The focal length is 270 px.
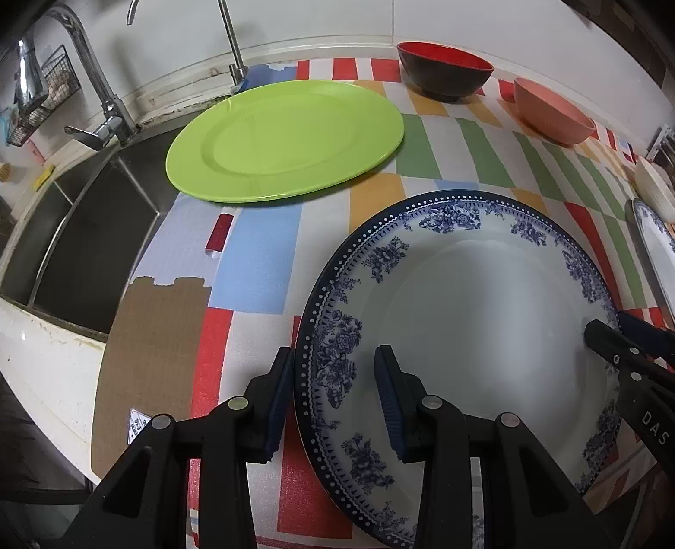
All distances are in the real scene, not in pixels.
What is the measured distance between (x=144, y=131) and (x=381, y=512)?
55.3cm

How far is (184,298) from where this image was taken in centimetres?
14.0

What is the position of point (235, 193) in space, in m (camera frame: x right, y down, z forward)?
(-0.063, -0.050, 0.151)

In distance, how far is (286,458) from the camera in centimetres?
9.5

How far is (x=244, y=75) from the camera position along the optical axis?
259mm

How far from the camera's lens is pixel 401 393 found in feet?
0.26

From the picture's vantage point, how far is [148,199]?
0.42m

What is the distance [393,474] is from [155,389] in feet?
0.43

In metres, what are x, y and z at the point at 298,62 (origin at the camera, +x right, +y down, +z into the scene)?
(-0.054, -0.303, 0.288)

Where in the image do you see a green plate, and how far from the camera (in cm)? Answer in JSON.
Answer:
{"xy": [286, 139], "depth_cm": 19.9}

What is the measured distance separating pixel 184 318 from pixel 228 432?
97mm

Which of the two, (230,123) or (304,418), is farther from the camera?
(230,123)

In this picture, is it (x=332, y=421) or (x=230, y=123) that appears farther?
(x=230, y=123)

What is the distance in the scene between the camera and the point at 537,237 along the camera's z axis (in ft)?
0.43

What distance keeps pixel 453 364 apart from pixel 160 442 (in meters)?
0.12

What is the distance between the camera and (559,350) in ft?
0.34

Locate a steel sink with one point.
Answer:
(78,251)

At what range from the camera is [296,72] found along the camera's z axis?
11.36 inches
